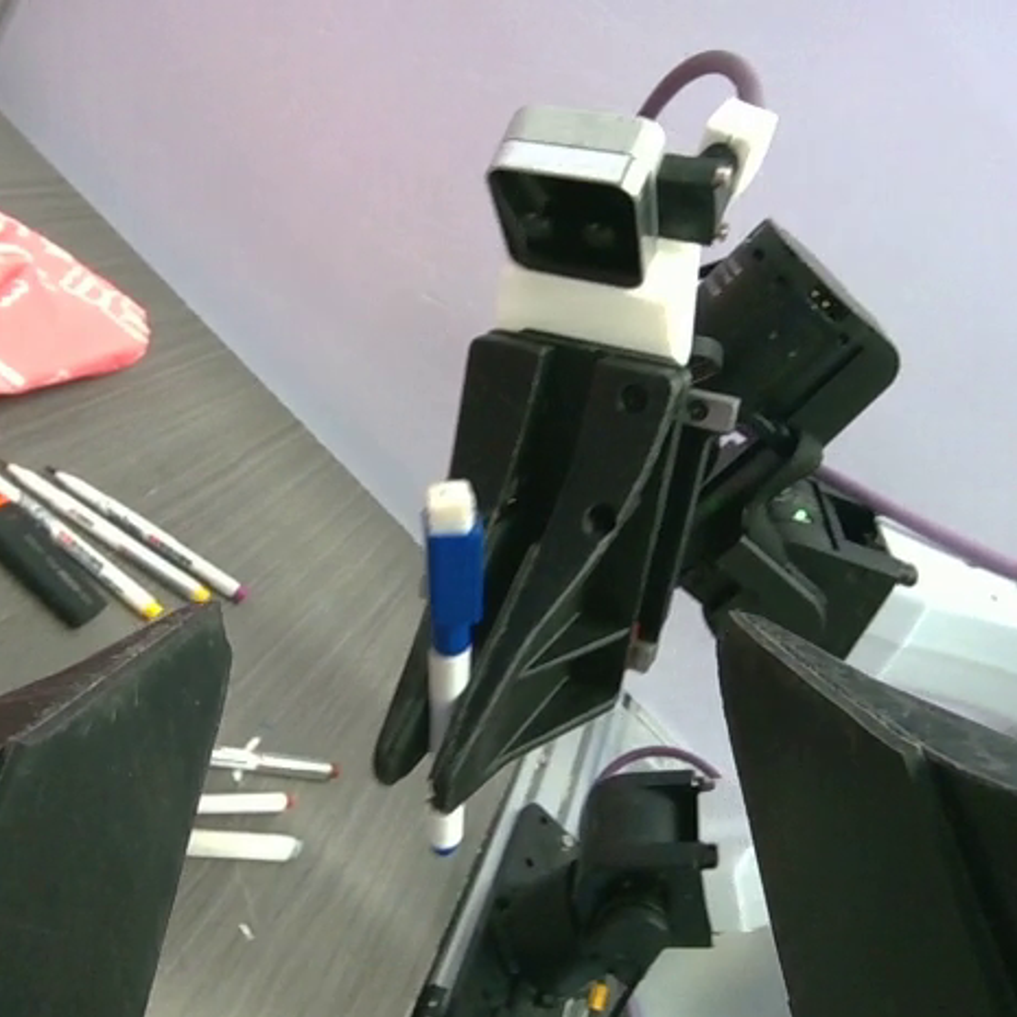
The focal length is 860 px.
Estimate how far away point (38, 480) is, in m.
0.471
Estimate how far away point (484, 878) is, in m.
0.520
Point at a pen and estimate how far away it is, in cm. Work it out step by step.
Location: (106, 504)
Endpoints: (52, 468), (244, 598)
Apparent span = √((244 - 52)² + (598 - 468)²) = 232 px
Real span ≈ 13.2 cm
Distance from the camera = focal length × real span / apparent span = 860 × 13.2 / 232 = 48.9 cm
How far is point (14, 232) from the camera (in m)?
0.535
